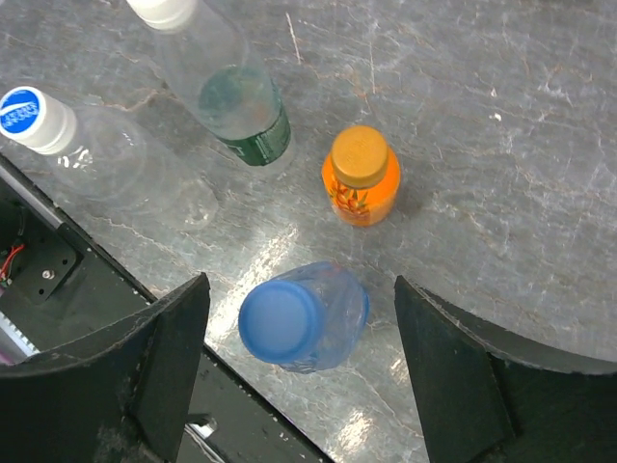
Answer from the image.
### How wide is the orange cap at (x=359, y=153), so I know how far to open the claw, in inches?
Just about 1.5 in.

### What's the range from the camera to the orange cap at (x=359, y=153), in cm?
It's 25.7 cm away.

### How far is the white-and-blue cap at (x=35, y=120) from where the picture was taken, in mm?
191 mm or so.

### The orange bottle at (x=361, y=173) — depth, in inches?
10.0 in or so.

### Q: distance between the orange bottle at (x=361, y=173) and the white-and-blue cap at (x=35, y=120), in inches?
About 7.4 in, straight-line.

